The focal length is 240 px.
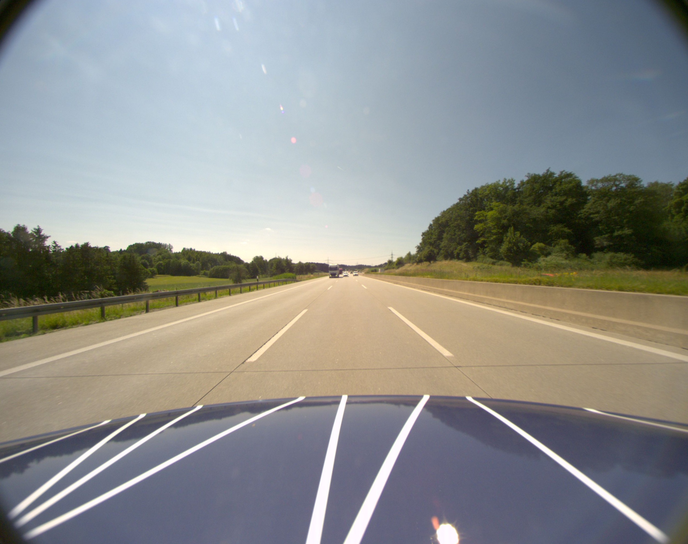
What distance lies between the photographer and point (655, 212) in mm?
51604

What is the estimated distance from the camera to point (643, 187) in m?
52.6

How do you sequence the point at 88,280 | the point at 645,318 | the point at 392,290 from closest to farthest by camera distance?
the point at 645,318 → the point at 392,290 → the point at 88,280

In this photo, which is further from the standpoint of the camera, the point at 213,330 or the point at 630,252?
the point at 630,252

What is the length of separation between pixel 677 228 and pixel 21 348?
10497 cm

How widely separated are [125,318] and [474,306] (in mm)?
14739

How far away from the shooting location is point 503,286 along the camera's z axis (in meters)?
9.56

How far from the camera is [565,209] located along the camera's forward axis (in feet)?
215

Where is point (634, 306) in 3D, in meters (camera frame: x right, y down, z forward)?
(6.12, 0.67, 5.11)

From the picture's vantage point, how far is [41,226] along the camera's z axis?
56913 millimetres

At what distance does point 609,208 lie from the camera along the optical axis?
55.6 metres

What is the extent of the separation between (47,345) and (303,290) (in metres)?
17.3

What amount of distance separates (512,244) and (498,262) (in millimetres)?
9425

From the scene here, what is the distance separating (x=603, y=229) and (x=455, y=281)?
7203 centimetres

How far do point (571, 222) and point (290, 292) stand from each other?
8092cm

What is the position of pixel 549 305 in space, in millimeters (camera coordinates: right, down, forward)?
(6081, 912, 7199)

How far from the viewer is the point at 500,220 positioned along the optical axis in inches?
2906

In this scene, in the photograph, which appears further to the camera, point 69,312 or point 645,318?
point 69,312

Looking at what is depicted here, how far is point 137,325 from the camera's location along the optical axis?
27.7ft

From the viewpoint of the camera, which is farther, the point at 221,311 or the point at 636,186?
the point at 636,186

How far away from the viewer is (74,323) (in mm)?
8545

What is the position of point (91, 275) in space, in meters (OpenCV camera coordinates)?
(-69.15, 0.18, 65.76)

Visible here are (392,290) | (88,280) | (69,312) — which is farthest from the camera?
(88,280)
